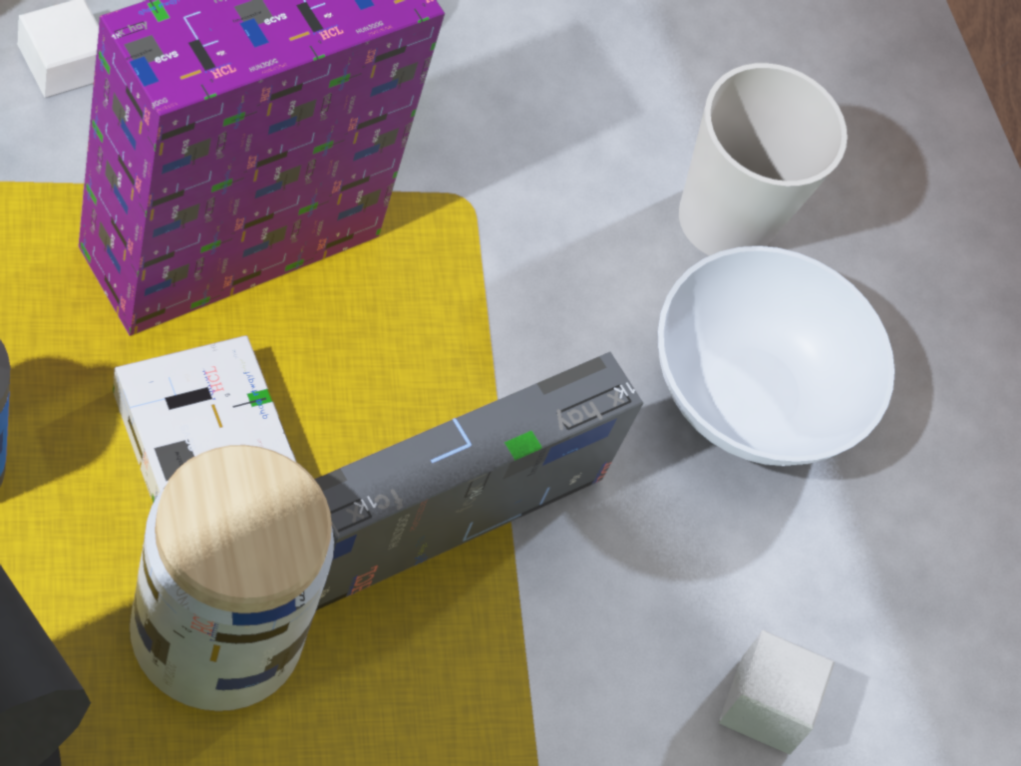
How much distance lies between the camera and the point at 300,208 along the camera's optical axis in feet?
4.167

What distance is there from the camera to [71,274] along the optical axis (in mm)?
1301

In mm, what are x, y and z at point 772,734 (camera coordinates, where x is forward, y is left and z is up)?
(1240, -136, -183)

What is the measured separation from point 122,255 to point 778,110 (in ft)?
1.272

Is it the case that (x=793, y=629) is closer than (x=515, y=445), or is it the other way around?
(x=515, y=445)

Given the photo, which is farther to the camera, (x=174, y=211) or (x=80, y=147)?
(x=80, y=147)

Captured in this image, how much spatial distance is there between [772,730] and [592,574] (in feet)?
0.420

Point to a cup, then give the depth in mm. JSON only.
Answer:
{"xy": [768, 143], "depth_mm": 1389}

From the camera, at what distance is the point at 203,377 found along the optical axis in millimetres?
1257

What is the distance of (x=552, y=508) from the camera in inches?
50.97

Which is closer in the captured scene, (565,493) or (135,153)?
(135,153)

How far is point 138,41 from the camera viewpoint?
1.127m

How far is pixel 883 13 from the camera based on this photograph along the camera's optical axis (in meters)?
1.513

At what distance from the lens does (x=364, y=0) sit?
3.825 feet

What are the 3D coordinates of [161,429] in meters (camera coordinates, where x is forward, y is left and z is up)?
(1.238, 0.182, -0.024)

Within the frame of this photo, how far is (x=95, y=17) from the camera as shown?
138.7 centimetres

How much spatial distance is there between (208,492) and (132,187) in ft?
0.576

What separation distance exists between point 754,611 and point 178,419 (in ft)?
1.069
